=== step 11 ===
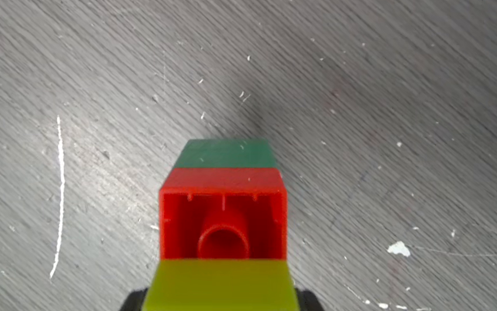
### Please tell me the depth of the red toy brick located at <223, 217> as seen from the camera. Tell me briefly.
Looks like 99 mm.

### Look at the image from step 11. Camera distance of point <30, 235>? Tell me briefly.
Somewhere near 198 mm.

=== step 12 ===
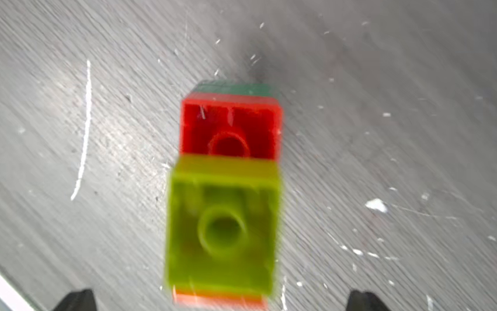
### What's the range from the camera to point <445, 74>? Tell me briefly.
Somewhere near 218 mm.

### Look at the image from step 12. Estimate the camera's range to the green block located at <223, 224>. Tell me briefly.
Roughly 118 mm from the viewpoint.

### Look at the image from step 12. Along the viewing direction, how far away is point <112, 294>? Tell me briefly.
Its depth is about 254 mm.

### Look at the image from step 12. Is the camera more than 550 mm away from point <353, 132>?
No

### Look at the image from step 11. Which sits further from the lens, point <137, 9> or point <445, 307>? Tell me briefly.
Point <445, 307> is the farther one.

